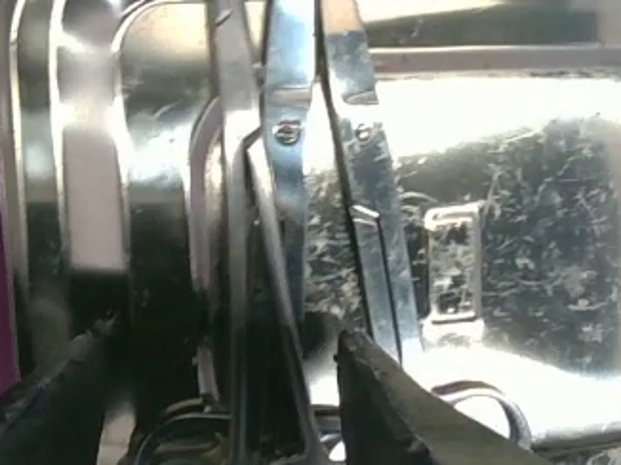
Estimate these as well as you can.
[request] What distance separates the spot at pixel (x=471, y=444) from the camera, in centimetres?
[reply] 9.1 cm.
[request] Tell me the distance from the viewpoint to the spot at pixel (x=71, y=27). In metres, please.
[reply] 0.142 m, roughly.
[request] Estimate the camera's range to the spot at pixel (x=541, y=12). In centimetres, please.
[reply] Looks like 16.5 cm.
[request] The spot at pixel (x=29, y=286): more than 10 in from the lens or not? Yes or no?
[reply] no
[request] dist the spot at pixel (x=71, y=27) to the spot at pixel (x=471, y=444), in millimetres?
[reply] I'd say 106 mm.
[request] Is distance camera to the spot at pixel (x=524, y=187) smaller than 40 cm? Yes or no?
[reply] yes
